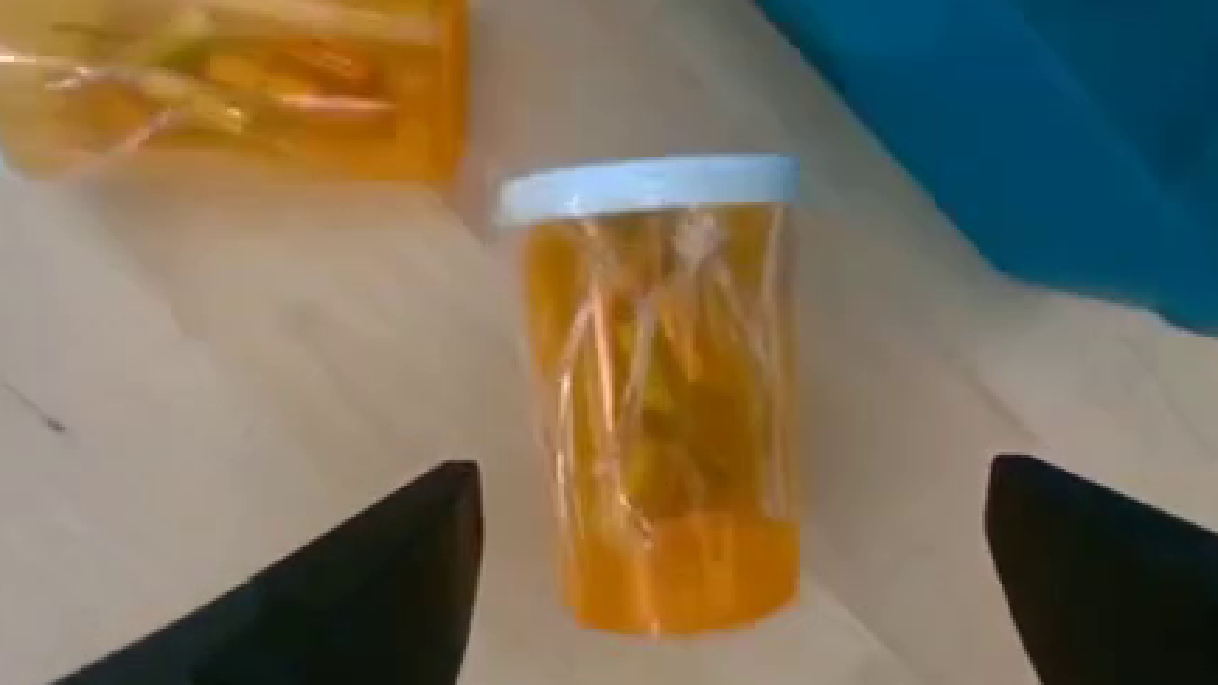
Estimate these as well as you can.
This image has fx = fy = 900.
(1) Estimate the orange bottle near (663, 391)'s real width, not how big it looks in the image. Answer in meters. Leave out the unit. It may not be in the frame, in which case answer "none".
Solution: 0.036
